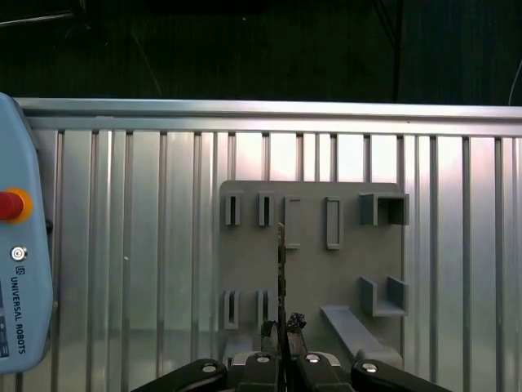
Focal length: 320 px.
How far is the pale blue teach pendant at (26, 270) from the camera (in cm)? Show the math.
Actual size ≈ 26.0 cm
Edge pixels: (26, 122), (26, 370)
Size in the image = 370 - 122 = 248 px
Distance from the camera = focal length × actual size / size in the image = 320 × 26.0 / 248 = 33.5 cm
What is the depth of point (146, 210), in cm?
36.8
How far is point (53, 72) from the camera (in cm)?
114.3
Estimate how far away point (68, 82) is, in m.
1.146
